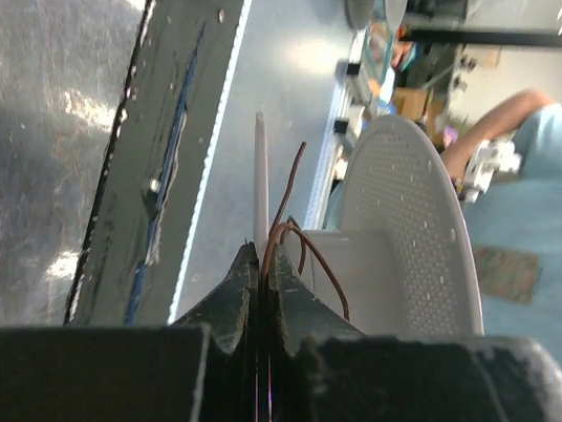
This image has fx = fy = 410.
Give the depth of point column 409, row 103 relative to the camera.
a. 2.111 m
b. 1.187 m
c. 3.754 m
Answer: c
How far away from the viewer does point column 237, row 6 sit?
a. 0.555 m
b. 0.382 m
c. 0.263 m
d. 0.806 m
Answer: b
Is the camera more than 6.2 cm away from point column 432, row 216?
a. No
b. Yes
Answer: b
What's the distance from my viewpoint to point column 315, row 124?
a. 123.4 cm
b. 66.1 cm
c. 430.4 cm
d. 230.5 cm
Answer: b
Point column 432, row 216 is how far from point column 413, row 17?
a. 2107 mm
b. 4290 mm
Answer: b
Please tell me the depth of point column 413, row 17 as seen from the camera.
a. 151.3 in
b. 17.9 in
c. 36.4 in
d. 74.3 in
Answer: a
